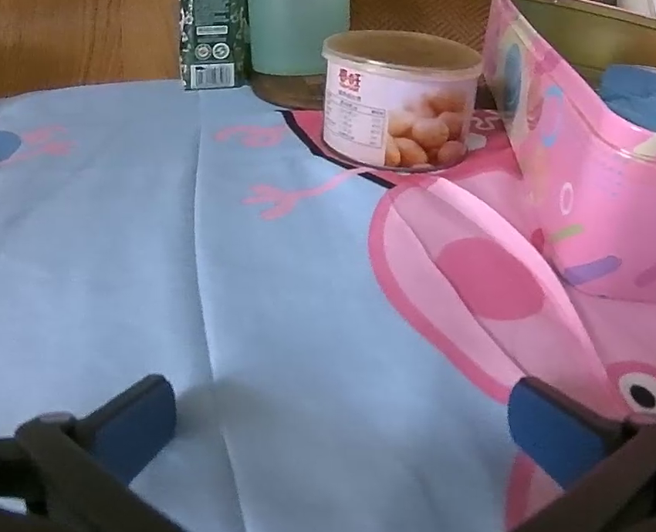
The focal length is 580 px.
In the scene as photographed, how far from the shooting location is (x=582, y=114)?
7.80 inches

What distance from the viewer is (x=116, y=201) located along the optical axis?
0.249 meters

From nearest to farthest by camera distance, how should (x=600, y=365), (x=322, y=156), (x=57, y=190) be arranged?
(x=600, y=365) < (x=57, y=190) < (x=322, y=156)

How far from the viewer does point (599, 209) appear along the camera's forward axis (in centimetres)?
19.2

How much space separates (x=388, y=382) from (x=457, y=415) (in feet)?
0.075

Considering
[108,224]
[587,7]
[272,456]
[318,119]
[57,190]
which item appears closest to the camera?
[272,456]

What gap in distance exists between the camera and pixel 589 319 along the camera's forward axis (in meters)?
0.194

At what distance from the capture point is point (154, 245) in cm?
22.2

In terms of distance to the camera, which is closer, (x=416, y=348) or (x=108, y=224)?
(x=416, y=348)

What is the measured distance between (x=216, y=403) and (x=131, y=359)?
0.033 meters

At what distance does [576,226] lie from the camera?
0.670 feet

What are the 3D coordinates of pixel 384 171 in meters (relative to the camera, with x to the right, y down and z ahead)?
(0.028, -0.047, 0.282)

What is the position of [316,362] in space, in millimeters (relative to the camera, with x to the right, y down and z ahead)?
(-3, 30, 174)

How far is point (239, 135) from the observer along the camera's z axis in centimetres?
31.6

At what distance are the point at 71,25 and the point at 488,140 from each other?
35.0 cm

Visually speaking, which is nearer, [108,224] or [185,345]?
[185,345]

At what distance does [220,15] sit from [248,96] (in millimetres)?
71

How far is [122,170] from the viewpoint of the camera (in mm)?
276

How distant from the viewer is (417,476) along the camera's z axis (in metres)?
0.142

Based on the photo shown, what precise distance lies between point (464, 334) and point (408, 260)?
4.3 centimetres

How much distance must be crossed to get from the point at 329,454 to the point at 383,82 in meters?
0.181

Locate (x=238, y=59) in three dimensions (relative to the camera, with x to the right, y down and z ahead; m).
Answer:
(-0.068, -0.153, 0.405)

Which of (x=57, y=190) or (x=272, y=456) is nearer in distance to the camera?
(x=272, y=456)
